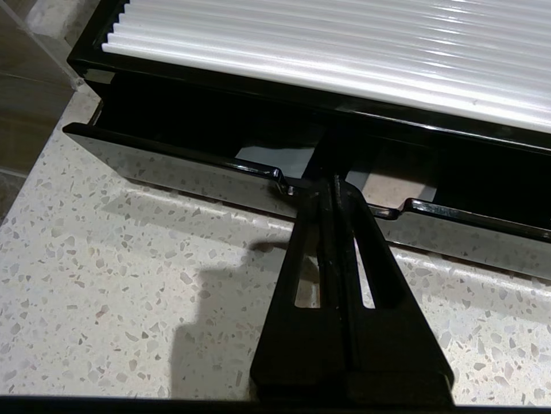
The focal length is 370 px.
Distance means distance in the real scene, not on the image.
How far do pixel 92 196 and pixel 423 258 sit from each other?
0.549ft

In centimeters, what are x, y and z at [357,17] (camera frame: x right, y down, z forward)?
(3.0, -6.8, 13.2)

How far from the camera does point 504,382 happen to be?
0.146 m

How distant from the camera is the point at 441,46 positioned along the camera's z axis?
124 millimetres

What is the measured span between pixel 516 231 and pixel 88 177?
0.646ft

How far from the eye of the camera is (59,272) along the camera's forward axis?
18.6 cm

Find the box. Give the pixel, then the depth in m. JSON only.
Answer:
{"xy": [392, 57], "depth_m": 0.124}

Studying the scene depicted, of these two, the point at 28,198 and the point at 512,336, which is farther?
the point at 28,198

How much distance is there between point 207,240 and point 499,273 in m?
0.136

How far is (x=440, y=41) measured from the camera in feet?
0.408

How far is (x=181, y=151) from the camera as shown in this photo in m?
0.135

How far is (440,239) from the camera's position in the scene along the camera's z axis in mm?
136

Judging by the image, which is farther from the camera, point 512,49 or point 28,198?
point 28,198

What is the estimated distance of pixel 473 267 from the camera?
6.37 inches

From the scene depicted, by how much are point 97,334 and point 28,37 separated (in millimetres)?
146

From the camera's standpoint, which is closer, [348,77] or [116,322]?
[348,77]

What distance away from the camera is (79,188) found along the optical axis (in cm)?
20.0

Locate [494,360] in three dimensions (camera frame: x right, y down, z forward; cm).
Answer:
(9.2, 6.5, 14.9)
